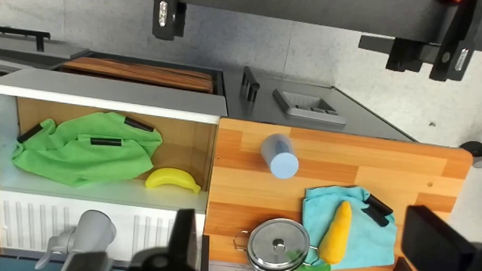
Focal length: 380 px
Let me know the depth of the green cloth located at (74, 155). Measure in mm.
643 millimetres
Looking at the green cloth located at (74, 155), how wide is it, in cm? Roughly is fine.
11 centimetres
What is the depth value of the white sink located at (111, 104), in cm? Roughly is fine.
57 centimetres
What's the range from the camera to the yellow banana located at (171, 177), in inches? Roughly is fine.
26 inches
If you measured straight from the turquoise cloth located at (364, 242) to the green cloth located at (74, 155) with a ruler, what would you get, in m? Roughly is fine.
0.50 metres
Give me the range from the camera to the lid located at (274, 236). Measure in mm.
618 millimetres
